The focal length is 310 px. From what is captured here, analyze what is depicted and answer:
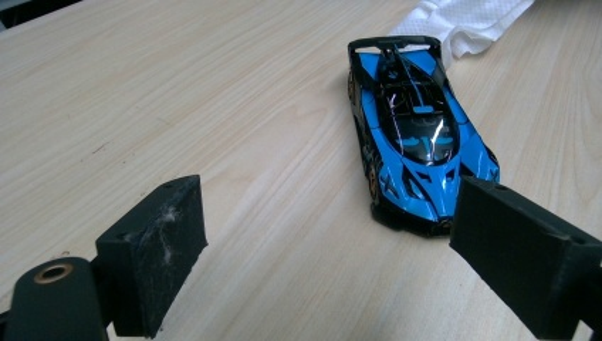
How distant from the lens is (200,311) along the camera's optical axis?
14.5 centimetres

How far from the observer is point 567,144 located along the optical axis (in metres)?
0.200

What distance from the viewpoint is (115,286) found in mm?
63

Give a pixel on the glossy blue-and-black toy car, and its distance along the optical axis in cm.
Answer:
(412, 145), 17.2 cm

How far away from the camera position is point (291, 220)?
0.174 meters

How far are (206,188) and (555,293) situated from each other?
0.170 metres

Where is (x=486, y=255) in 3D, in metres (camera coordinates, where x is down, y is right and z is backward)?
(0.023, 0.050, -0.081)

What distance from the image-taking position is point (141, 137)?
0.731 ft

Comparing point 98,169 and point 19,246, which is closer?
point 19,246

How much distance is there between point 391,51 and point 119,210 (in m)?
0.210

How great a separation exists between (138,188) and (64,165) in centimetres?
6.3

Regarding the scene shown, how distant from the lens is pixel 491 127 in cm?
21.4

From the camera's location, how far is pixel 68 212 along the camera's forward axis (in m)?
0.184

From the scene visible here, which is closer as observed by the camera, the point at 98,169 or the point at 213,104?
the point at 98,169

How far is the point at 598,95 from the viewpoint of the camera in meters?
0.229

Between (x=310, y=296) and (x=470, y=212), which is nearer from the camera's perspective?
(x=470, y=212)

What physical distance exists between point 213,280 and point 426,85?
171mm

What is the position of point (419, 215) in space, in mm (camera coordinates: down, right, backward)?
(23, 61, -155)
